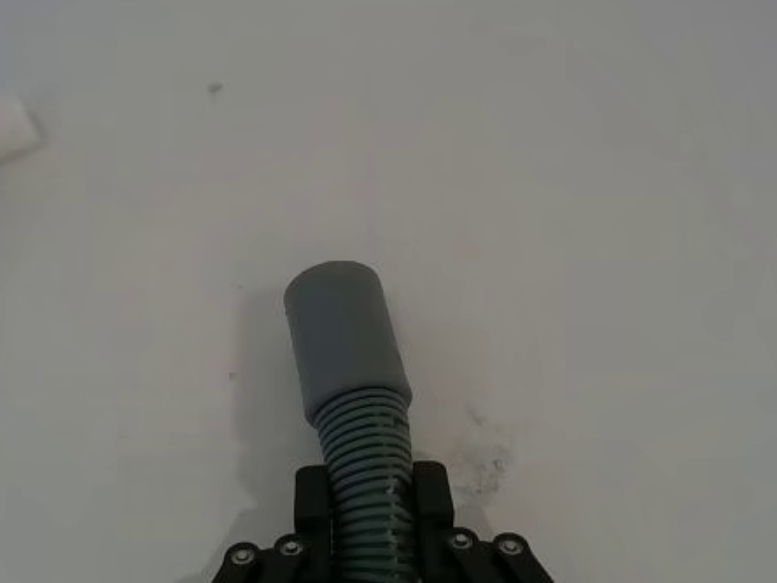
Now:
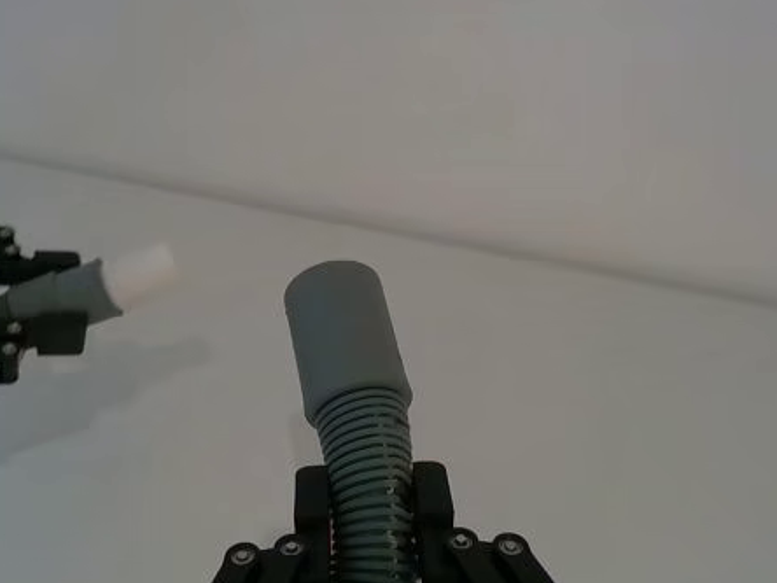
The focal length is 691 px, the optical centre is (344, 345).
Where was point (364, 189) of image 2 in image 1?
out of view
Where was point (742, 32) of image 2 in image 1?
out of view
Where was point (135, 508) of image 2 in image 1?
[7, 281]
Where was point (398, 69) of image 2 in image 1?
out of view
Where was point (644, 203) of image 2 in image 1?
out of view
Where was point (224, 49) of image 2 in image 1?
out of view
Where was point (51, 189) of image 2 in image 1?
out of view
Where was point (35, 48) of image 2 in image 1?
out of view
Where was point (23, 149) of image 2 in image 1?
out of view
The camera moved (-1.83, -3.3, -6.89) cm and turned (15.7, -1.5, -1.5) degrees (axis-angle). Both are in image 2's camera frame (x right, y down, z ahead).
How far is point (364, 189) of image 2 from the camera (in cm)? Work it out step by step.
Match in image 1: out of view, so can't triangulate
Depth ≈ 50.4 cm
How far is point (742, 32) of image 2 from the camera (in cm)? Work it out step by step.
Match in image 1: out of view, so can't triangulate
Depth ≈ 36.0 cm
